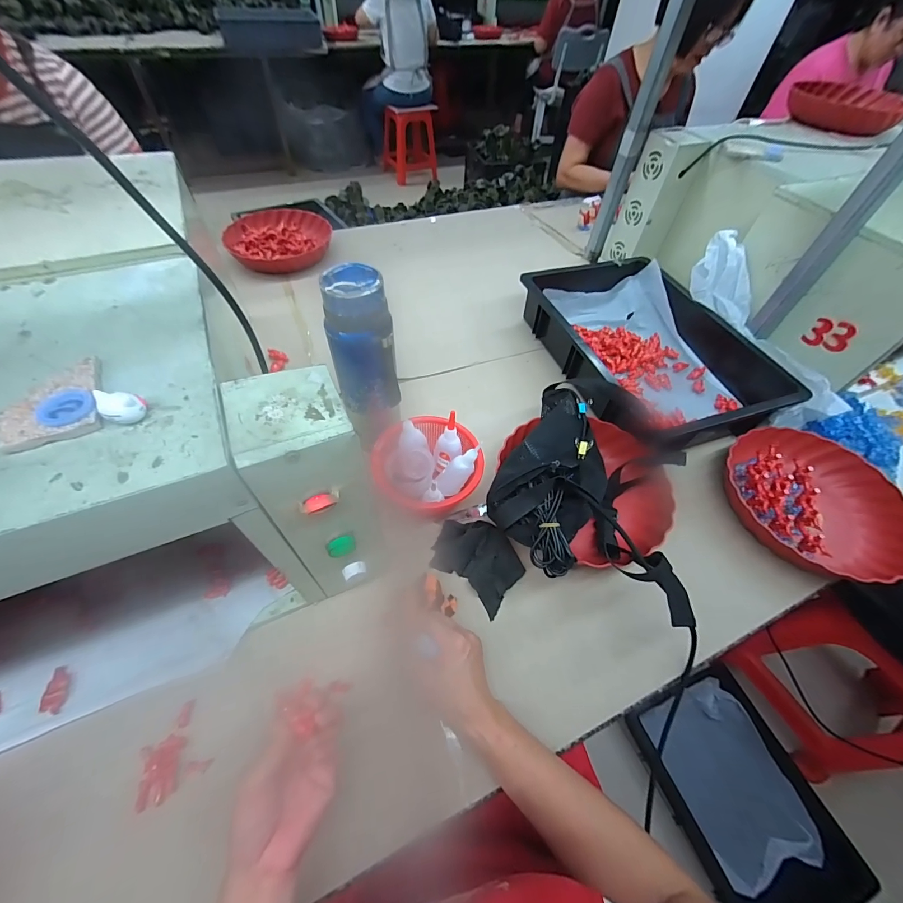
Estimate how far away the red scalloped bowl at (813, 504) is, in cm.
57.1
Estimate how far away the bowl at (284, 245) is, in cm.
95.2
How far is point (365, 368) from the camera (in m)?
0.468
